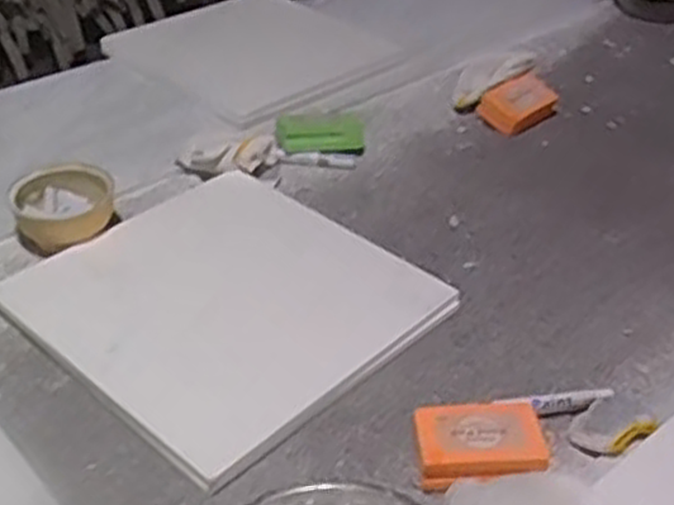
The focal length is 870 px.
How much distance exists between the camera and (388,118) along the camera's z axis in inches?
41.97

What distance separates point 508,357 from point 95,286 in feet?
1.217

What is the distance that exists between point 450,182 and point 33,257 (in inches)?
17.74

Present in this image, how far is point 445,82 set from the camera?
1.150m

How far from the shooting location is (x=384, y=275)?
0.830 metres

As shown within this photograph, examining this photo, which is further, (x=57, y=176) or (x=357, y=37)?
(x=357, y=37)

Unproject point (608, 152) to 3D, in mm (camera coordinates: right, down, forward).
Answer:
(322, -119, 1036)

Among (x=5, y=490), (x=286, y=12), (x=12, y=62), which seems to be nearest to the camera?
(x=5, y=490)

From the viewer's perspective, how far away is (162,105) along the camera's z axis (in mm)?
1074

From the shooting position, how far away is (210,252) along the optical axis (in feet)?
2.767

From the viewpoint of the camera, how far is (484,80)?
109.8 centimetres

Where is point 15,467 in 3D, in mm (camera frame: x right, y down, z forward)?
(-223, 150, 603)

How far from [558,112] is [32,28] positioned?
1.984 m

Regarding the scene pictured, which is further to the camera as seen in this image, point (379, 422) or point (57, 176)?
point (57, 176)

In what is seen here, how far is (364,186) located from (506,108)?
21.9cm

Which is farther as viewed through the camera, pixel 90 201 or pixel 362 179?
pixel 362 179

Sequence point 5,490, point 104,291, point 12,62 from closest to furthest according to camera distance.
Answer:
point 5,490, point 104,291, point 12,62

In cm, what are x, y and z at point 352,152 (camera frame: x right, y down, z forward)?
(1.8, -11.5, 99.7)

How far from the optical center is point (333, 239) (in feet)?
2.810

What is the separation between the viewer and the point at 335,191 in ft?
3.135

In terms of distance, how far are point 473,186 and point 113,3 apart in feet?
6.768

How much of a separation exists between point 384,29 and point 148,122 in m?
0.405

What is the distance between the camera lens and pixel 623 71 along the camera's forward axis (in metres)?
1.216
